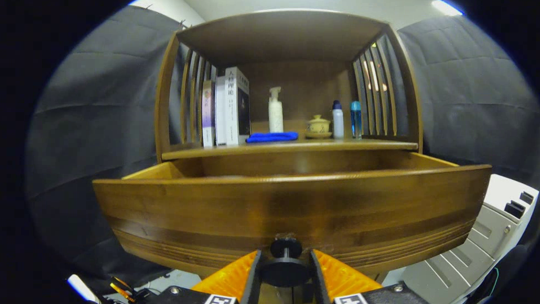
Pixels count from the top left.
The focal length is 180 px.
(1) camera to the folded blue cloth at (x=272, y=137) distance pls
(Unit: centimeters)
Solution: The depth is 49.9 centimeters.
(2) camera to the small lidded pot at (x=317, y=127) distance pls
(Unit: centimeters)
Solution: The depth is 52.0 centimeters.
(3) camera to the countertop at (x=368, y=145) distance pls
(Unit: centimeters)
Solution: The depth is 28.5 centimeters.
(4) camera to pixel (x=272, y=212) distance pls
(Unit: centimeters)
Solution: The depth is 13.7 centimeters.
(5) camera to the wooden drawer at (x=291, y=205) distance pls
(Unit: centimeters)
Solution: The depth is 13.4 centimeters.
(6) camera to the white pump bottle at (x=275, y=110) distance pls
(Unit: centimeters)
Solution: The depth is 54.2 centimeters.
